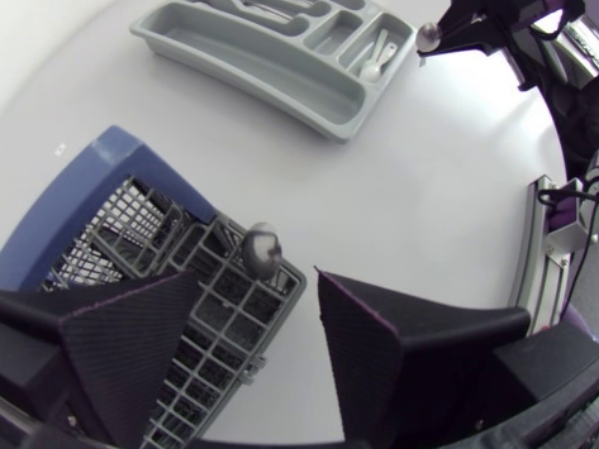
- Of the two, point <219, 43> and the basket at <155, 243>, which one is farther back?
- Point <219, 43>
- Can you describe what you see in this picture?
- A gripper's dark jaws are over a grey rack holding a shiny metal utensil, with a blue piece beside the rack, a grey cutlery tray further back, and another robot arm at the upper right.
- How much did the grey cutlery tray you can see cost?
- I can't tell from a photo
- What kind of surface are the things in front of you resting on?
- A smooth white tabletop
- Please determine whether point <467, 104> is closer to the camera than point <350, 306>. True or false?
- False
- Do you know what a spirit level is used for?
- A spirit level is used to check whether a surface is perfectly horizontal or vertical.
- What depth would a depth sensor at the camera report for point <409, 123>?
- 33.3 cm
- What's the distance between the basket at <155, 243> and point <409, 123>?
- 32.2 cm
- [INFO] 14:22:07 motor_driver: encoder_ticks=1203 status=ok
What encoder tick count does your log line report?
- The log line reports 1203 encoder ticks.
